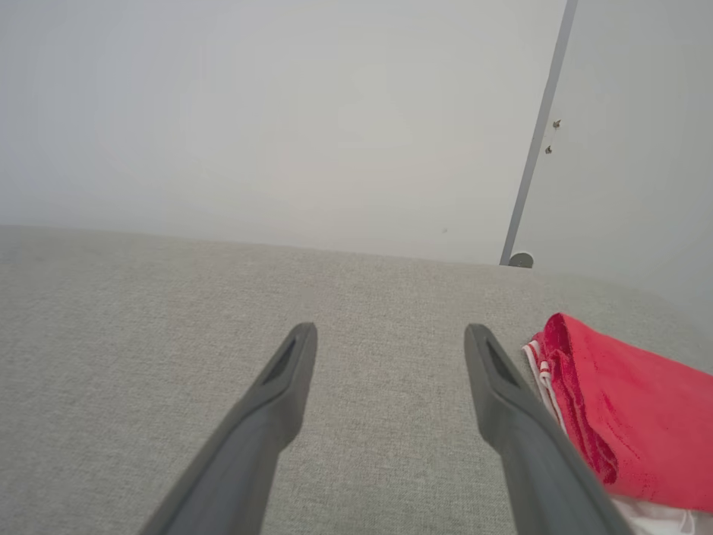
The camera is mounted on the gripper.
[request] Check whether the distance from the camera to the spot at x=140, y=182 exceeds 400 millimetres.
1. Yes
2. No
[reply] 1. Yes
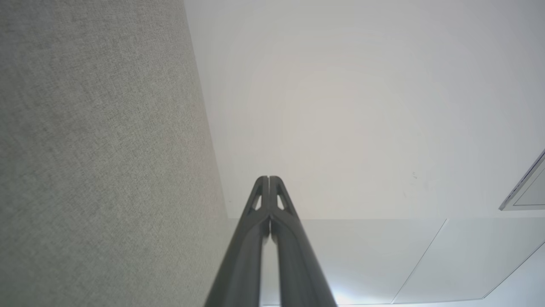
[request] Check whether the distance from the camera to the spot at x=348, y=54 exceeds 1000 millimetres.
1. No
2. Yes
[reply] 1. No
